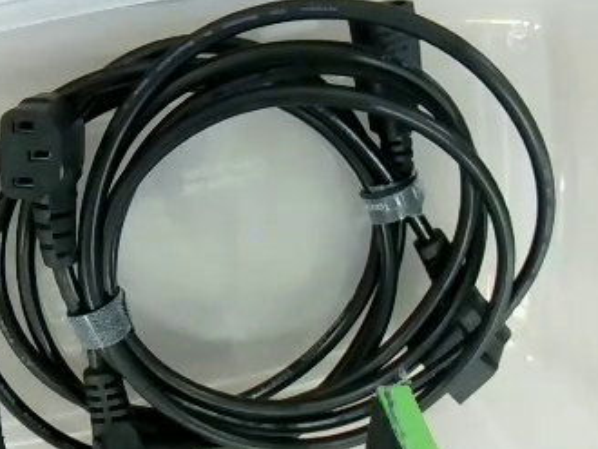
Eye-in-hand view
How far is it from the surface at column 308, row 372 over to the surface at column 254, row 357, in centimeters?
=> 2.3cm or so.
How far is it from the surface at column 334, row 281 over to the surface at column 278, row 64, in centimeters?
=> 9.9cm or so.
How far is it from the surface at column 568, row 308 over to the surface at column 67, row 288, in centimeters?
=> 21.8cm or so.
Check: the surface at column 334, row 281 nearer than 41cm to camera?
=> yes
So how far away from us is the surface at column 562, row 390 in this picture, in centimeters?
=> 27.9cm from the camera.
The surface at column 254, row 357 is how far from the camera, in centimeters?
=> It's about 25.5cm away.
